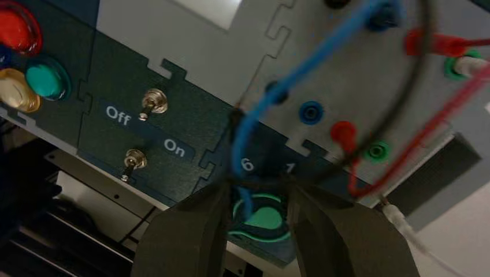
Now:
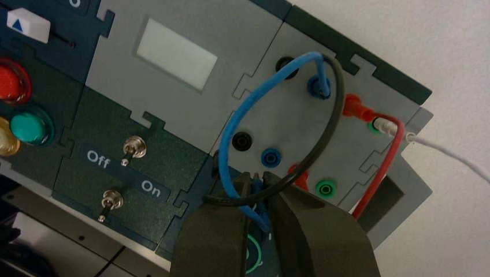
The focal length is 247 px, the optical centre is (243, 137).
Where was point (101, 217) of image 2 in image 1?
[124, 176]
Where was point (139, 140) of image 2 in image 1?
[159, 93]
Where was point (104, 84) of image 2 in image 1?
[116, 27]
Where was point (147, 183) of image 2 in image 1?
[170, 142]
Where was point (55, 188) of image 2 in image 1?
[79, 146]
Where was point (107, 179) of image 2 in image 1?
[129, 137]
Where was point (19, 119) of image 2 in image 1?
[35, 72]
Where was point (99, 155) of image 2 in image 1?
[118, 111]
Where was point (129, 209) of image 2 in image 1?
[153, 169]
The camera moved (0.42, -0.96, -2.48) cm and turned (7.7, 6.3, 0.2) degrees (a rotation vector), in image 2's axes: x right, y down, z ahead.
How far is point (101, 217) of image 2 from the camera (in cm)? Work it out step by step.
Match in image 1: (124, 176)
Lens distortion: small
Corrected for the turn = (124, 176) rotated by (-7.7, -6.3, -0.2) degrees = (84, 215)
Parallax in x = 84 - 101 = -17 px
Pixels from centre = 84 - 243 = -159 px
Depth = (focal length · move right - pixels from centre · move ahead) / parallax = (247 · 0.42 - (-159) · (-2.48)) / (-17) = (103.74 - 394.32) / (-17) = -290.58 / (-17) = 17.1 cm
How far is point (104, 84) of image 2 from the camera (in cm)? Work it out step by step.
Match in image 1: (116, 27)
Lens distortion: small
Corrected for the turn = (116, 27) rotated by (-7.7, -6.3, -0.2) degrees = (87, 60)
Parallax in y = 60 - 84 = -24 px
Pixels from centre = 60 - 137 = -77 px
Depth = (focal length · move down - pixels from centre · move ahead) / parallax = (247 · (-0.96) - (-77) · (-2.48)) / (-24) = (-237.12 - 190.96) / (-24) = -428.08 / (-24) = 17.8 cm
